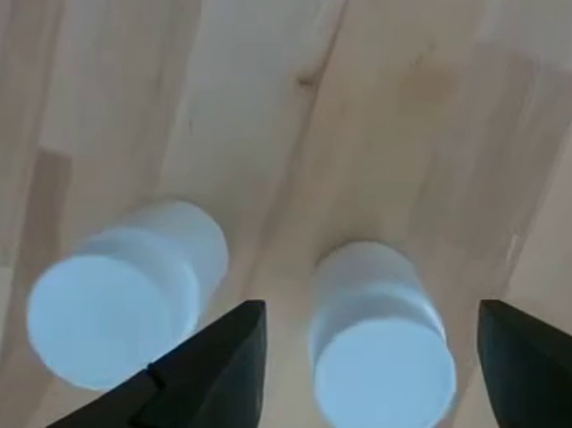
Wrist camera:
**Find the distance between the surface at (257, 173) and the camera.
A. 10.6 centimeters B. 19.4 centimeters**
B.

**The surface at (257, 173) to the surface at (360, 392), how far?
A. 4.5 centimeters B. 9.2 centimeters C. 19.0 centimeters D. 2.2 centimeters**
B.

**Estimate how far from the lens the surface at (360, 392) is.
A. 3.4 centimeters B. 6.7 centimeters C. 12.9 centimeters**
C.

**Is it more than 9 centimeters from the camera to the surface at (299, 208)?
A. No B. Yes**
B.

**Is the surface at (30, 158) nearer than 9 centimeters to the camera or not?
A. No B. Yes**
A.

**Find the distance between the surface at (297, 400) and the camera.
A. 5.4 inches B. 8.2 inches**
B.

